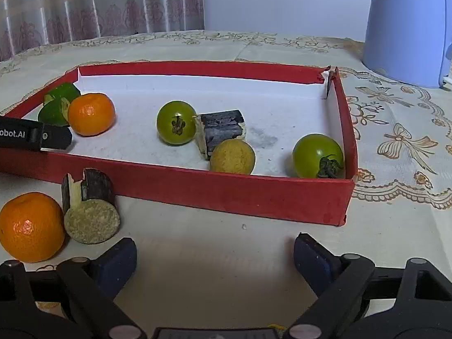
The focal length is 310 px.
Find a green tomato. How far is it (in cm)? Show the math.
Location: (317, 154)
Opposite edges: (292, 155), (343, 155)
Size in the image = 343 - 292 = 51 px
Real size: about 3.3 cm
Distance = focal length * real size / size in the image = 310 * 3.3 / 51 = 20.1 cm
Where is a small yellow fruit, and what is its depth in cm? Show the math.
Location: (233, 156)
Opposite edges: (212, 154), (255, 157)
Size in the image = sqrt((255 - 212)^2 + (157 - 154)^2) = 43 px
Real size: about 2.8 cm
Distance = focal length * real size / size in the image = 310 * 2.8 / 43 = 20.2 cm
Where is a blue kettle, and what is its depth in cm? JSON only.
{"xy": [411, 43], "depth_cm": 35.0}
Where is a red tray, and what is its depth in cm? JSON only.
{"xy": [292, 199], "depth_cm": 16.5}
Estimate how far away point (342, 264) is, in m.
0.093
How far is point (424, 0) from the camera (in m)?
0.309
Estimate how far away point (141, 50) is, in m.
0.527
